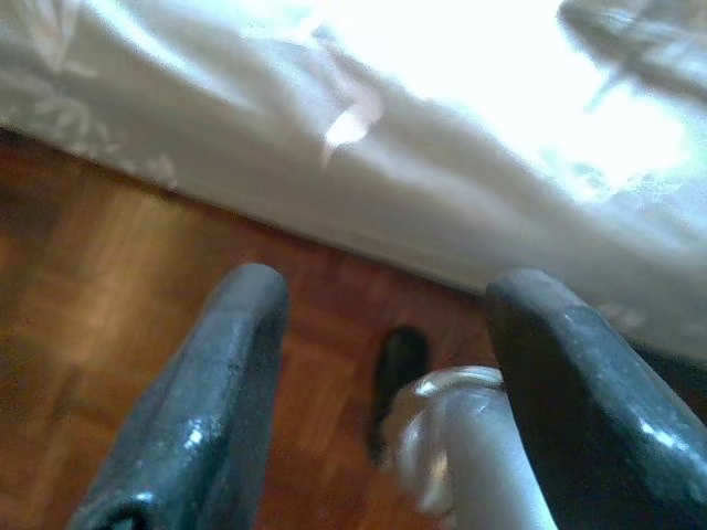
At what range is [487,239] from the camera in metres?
0.274

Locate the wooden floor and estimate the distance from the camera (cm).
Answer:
(99, 297), 63.8 cm

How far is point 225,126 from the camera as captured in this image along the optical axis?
265mm

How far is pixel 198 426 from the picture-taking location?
0.055m

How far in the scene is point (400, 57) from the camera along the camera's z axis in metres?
0.243

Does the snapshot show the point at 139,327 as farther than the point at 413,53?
Yes

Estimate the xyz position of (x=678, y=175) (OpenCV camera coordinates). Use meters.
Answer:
(0.182, -0.051, 0.249)

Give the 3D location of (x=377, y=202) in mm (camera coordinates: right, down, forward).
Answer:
(11, -39, 277)

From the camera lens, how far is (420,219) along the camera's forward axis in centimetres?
27.8

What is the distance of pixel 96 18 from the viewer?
0.247 metres

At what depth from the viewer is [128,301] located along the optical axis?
0.638m

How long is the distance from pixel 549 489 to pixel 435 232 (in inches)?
8.52

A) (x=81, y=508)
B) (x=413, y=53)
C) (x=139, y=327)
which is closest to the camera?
(x=81, y=508)

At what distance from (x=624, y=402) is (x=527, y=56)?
24.1cm

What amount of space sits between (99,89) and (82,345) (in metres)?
0.491

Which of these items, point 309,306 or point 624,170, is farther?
point 309,306

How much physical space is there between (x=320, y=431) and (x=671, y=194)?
0.540 metres

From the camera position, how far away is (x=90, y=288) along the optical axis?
63.8 centimetres
